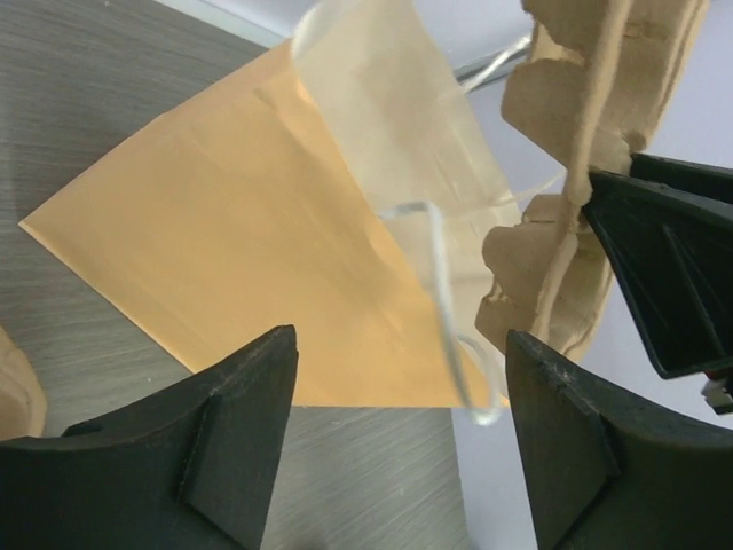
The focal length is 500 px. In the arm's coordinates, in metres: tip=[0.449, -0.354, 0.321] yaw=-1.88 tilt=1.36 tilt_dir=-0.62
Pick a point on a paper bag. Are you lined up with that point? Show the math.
Paper bag: pixel (231, 264)
Where the gripper would land if it went straight down: (14, 391)
Offset right in the picture: about 0.034 m
Offset up in the picture: about 0.062 m
Picture right, in the arm's axes = (cos(yaw), sin(yaw)) = (cos(-1.88), sin(-1.88)) = (-0.304, -0.953)
Picture up, in the arm's axes = (-sin(yaw), cos(yaw)) = (0.953, -0.304)
Move = offset right * picture right + offset up * picture up = 0.034 * (-0.304, -0.953) + 0.062 * (0.953, -0.304) = (0.049, -0.051) m
Target = tip + move = (0.449, -0.354) + (0.049, -0.051) = (0.498, -0.405) m
Length of the move = sqrt(0.049^2 + (-0.051)^2) = 0.071 m
Lined up (within 0.02 m)? 0.071 >= 0.02, so no
